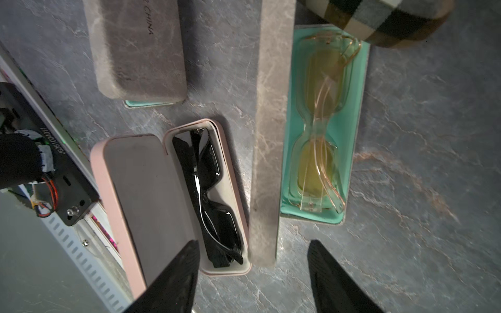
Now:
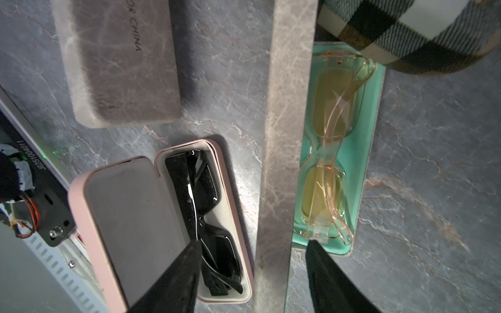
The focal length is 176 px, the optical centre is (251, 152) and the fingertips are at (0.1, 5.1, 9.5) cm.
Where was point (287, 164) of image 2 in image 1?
[275, 116]
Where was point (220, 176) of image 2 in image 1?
[222, 153]
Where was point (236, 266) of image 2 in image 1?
[237, 240]
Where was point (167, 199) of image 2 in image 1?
[175, 176]
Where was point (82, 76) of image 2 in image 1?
[105, 50]
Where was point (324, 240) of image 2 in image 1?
[318, 210]
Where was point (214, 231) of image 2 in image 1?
[217, 206]
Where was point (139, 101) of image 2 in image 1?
[151, 77]
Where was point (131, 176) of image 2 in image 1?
[143, 151]
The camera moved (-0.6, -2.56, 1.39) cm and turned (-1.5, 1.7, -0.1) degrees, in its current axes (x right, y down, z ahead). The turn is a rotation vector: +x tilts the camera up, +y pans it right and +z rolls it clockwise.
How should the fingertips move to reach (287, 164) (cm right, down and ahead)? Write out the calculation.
Match in image 1: (275, 116)
Lens distortion: small
Corrected for the turn = (275, 116) rotated by (1.5, -1.7, 0.1) degrees = (270, 111)
Shift in y = 111 - 164 = -53 px
Pixels from centre = 111 - 152 = -41 px
Depth = (focal length * move down - pixels from centre * move ahead) / shift = (176 * (-2.56) - (-41) * 1.39) / (-53) = (-450.56 - (-56.99)) / (-53) = -393.57 / (-53) = 7.4 cm
Right of the camera = (x - centre x) * depth / focal length = (287 - 251) * 7.4 / 176 = 1.5 cm
Down from the camera = (y - centre y) * depth / focal length = (164 - 152) * 7.4 / 176 = 0.5 cm
Offset = (right, down, depth) - fingertips = (1.5, 0.5, 7.4) - (0.1, 5.1, 9.5) = (1.4, -4.6, -2.1) cm
Between the fingers? no
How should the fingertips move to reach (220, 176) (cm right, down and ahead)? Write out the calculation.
Match in image 1: (222, 153)
Lens distortion: small
Corrected for the turn = (222, 153) rotated by (1.5, -1.7, 0.1) degrees = (217, 148)
Shift in y = 148 - 176 = -28 px
Pixels from centre = 148 - 152 = -4 px
Depth = (focal length * move down - pixels from centre * move ahead) / shift = (176 * (-2.56) - (-4) * 1.39) / (-28) = (-450.56 - (-5.56)) / (-28) = -445 / (-28) = 15.9 cm
Right of the camera: about -2.8 cm
Down from the camera: about 2.0 cm
Offset = (right, down, depth) - fingertips = (-2.8, 2.0, 15.9) - (0.1, 5.1, 9.5) = (-2.9, -3.1, 6.4) cm
Between the fingers? no
